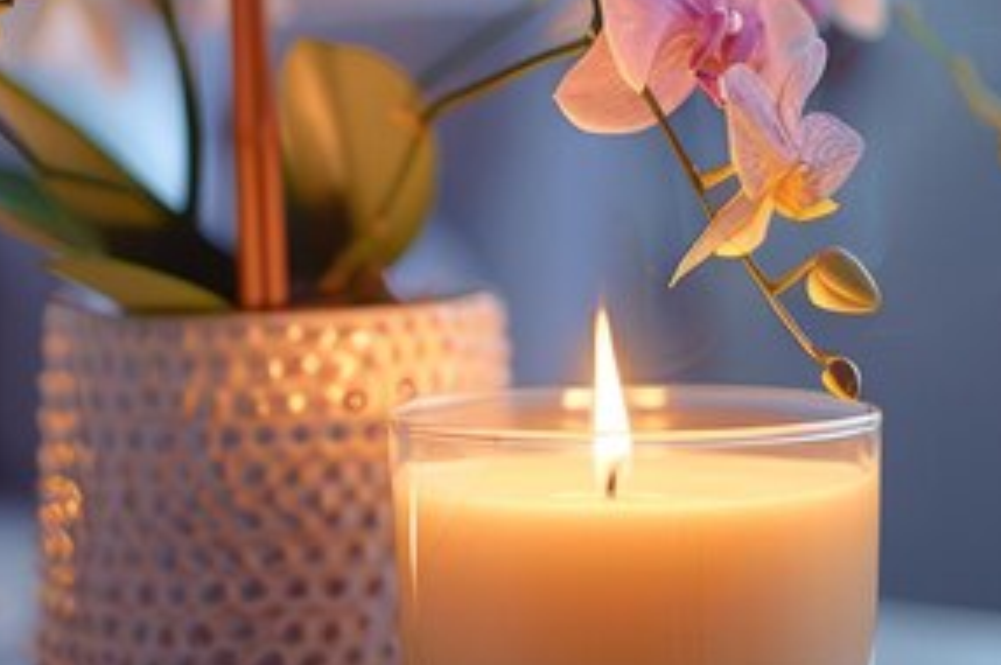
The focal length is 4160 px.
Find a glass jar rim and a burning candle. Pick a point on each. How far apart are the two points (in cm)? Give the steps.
Glass jar rim: at (645, 418), depth ≈ 80.9 cm
Burning candle: at (635, 642), depth ≈ 74.5 cm
Offset across the image ≈ 3.8 cm
Depth offset = 80.9 - 74.5 = 6.4 cm
Straight-line distance = √(offset across the image² + depth offset²) = √(3.8² + 6.4²) = 7.4 cm
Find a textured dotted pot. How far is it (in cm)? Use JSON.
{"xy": [229, 547], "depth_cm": 81.7}
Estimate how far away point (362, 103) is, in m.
0.840
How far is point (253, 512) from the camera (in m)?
0.818
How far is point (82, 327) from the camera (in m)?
0.840
